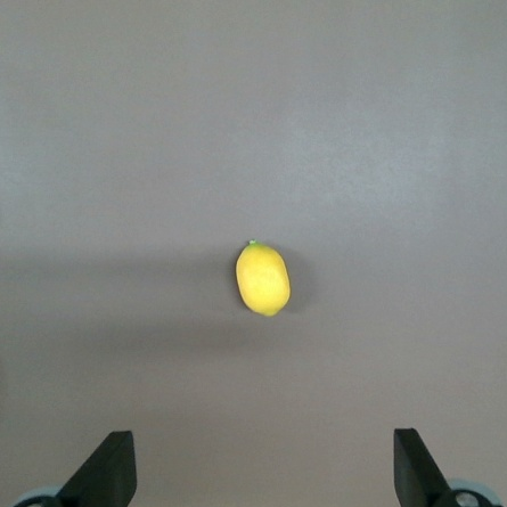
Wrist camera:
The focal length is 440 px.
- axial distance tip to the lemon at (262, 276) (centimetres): 34.8
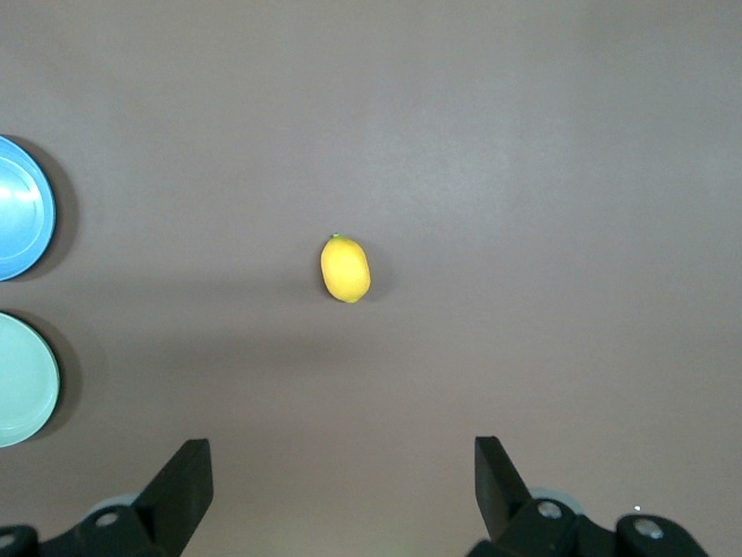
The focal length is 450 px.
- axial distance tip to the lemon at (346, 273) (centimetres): 40.8
